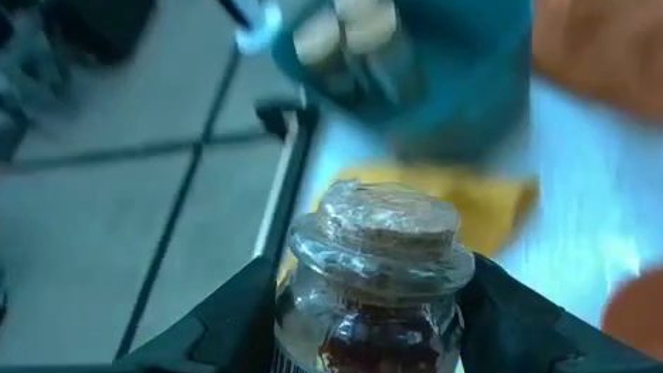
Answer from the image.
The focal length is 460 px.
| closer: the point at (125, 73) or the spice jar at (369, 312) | The spice jar at (369, 312) |
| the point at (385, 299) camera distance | 8 centimetres |
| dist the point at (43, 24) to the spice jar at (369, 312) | 383 centimetres |
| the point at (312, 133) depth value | 63 centimetres |
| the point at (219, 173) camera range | 212 centimetres |
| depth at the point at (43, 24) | 314 centimetres |
